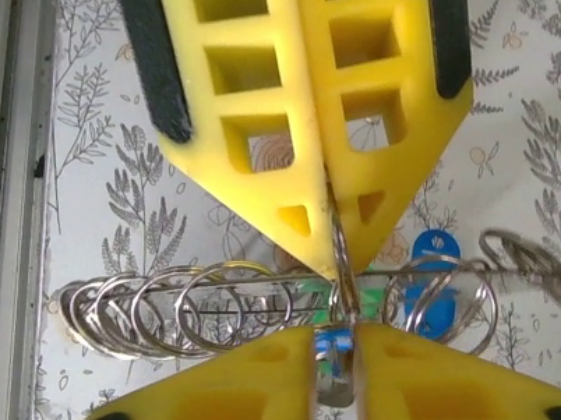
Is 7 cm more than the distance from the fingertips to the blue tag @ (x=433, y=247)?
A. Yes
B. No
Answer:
B
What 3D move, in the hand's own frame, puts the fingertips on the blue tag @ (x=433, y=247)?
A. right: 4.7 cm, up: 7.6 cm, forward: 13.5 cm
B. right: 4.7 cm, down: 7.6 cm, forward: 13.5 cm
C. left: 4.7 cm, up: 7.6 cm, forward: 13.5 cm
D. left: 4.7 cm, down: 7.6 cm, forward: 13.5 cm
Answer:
B
